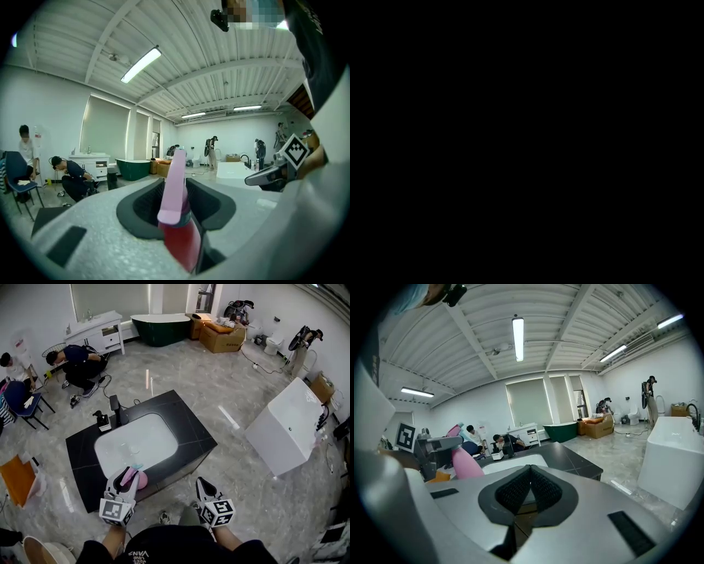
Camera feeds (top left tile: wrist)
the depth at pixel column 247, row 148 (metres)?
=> 3.50 metres.
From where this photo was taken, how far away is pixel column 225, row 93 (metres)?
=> 2.55 metres.
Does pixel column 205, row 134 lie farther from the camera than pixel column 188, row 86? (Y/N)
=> Y.
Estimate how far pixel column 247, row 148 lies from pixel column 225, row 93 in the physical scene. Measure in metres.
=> 3.08 metres.
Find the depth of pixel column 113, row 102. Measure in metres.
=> 2.42 metres.
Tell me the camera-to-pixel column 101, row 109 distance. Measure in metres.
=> 2.10 metres.
